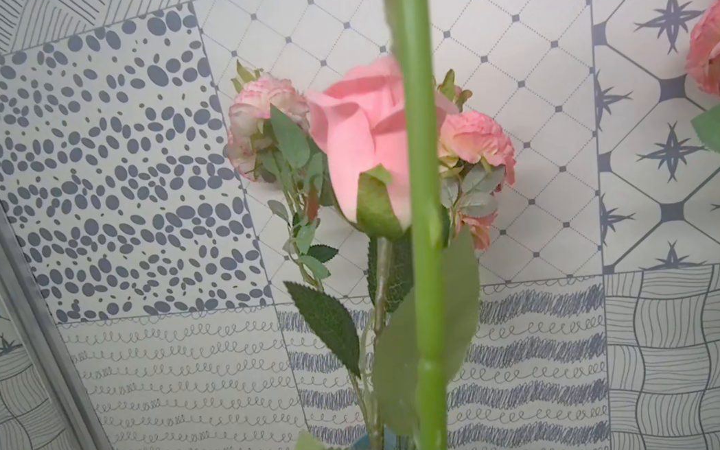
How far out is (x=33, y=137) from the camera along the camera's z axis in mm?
694

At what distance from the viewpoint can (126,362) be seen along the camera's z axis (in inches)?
29.35

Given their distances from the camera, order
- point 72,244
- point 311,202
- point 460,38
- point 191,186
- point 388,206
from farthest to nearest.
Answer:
point 72,244 → point 191,186 → point 460,38 → point 311,202 → point 388,206

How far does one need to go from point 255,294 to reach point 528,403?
380 mm

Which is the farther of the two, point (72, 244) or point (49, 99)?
point (72, 244)

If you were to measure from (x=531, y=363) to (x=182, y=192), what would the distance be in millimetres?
482

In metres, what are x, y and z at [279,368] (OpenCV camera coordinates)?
(-0.109, 0.189, 0.651)

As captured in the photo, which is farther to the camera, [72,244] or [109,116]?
[72,244]

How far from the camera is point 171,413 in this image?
2.434ft

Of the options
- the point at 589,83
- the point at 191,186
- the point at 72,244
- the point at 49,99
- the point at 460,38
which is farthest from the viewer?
the point at 72,244

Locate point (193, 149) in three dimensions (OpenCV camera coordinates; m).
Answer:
(-0.195, -0.080, 0.615)

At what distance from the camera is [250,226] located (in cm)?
61.4

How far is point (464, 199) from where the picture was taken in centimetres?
35.6

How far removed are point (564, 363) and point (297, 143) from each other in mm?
374

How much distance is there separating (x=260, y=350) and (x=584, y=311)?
0.432 m

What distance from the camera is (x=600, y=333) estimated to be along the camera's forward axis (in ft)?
1.586

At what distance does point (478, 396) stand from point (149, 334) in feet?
1.594

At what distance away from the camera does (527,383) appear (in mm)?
527

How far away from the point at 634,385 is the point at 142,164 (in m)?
0.658

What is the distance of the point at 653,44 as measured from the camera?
417mm

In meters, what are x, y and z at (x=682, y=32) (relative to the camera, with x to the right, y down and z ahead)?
(0.298, -0.164, 0.407)

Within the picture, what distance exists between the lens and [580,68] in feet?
1.454

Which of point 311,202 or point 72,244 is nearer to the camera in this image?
point 311,202
